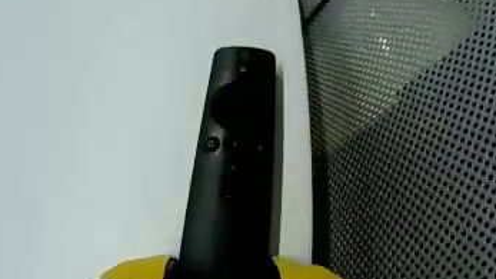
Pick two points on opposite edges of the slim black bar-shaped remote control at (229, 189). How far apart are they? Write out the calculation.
True size ≈ 3.4 cm
Edges: (190, 186), (271, 194)
Size in the image = √((271 − 190)² + (194 − 186)²) = 81 px
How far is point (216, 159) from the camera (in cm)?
12.6
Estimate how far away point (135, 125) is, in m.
0.17
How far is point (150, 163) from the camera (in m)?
0.15
